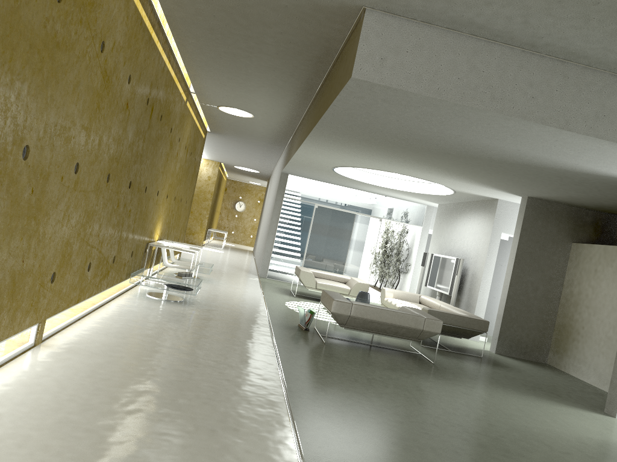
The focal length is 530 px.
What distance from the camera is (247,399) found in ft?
13.2

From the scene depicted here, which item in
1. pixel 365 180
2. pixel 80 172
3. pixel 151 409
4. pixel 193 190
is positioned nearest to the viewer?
pixel 151 409

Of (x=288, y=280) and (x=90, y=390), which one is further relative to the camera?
(x=288, y=280)

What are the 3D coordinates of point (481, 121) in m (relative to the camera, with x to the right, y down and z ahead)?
(1.64, -1.04, 5.06)

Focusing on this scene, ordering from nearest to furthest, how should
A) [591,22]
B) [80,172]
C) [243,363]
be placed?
[591,22]
[80,172]
[243,363]

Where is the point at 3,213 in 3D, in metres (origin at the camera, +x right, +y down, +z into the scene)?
(-1.81, -0.10, 3.18)

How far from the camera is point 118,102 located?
507 centimetres

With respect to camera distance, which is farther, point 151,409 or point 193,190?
point 193,190

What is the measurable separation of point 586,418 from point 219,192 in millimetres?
20021

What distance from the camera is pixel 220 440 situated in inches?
126

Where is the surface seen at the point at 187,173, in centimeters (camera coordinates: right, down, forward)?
(-257, -122, 1137)

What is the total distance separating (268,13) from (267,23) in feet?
0.81

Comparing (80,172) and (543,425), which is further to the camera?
(543,425)

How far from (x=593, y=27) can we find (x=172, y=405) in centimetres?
413

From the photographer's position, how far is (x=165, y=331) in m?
5.62

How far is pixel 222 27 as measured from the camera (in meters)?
5.74

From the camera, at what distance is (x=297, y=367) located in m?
5.30

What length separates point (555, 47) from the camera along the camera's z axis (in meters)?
4.52

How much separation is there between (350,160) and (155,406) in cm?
640

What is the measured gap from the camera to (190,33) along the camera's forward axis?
20.2ft

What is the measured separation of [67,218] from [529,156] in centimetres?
485

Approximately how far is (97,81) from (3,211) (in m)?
1.61

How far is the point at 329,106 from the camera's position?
5.70m
